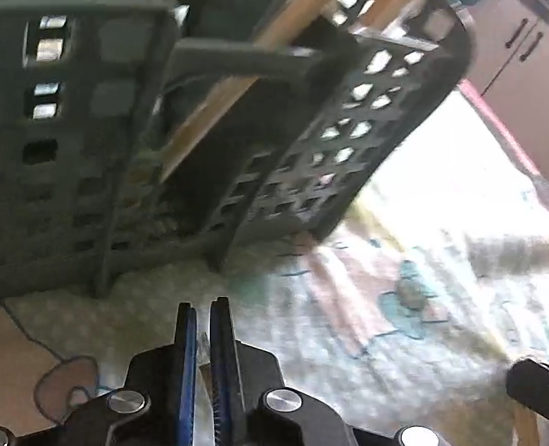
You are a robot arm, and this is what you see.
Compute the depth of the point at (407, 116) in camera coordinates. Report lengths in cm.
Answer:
15.1 cm.
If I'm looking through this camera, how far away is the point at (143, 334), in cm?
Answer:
13.8 cm.
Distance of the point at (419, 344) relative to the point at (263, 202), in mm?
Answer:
106 mm.
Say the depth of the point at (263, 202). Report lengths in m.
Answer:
0.152 m.
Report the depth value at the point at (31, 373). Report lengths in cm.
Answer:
11.1 cm.
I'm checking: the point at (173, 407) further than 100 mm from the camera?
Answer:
No.
